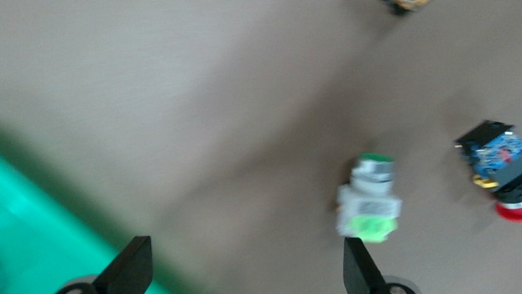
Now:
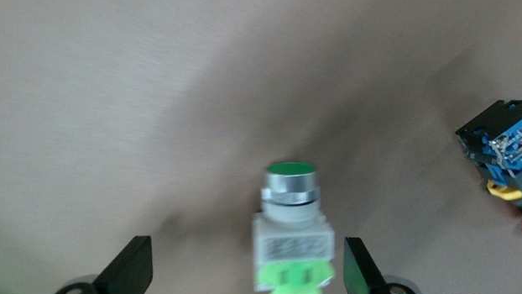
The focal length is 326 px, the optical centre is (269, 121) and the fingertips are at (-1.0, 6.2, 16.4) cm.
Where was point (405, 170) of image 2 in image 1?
[418, 165]
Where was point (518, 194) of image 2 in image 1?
[493, 184]
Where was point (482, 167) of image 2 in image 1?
[471, 165]
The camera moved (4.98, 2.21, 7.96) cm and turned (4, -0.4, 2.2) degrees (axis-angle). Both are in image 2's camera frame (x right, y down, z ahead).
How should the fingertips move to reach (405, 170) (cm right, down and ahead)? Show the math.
Same point in image 1: (418, 165)
Lens distortion: small
Corrected for the turn = (418, 165) rotated by (-4, 0.4, -2.2) degrees = (425, 183)
Parallax in x = 425 − 405 = 20 px
Pixels from centre = 425 − 269 = 156 px
Depth = (focal length × move right − pixels from centre × move ahead) ÷ parallax = (326 × 4.98 − 156 × 7.96) ÷ 20 = (1623.48 − 1241.76) ÷ 20 = 381.72 ÷ 20 = 19.1 cm
Right of the camera = (x − centre x) × depth ÷ focal length = (405 − 269) × 19.1 ÷ 326 = 8.0 cm
Down from the camera = (y − centre y) × depth ÷ focal length = (170 − 121) × 19.1 ÷ 326 = 2.9 cm
From the fingertips = (right, down, depth) − fingertips = (8.0, 2.9, 19.1) − (-1.0, 6.2, 16.4) = (9.0, -3.3, 2.7) cm
Would the fingertips close on that exact spot? no
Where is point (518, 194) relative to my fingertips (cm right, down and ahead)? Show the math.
Same point in image 1: (493, 184)
Lens distortion: small, but the point shifts too little to triangulate reliably
Depth by eye ≈ 16.3 cm
Right of the camera ≈ 12.6 cm
Down from the camera ≈ 3.7 cm
From the fingertips = (right, down, depth) − fingertips = (12.6, 3.7, 16.3) − (-1.0, 6.2, 16.4) = (13.6, -2.5, -0.1) cm
Would the fingertips close on that exact spot? no
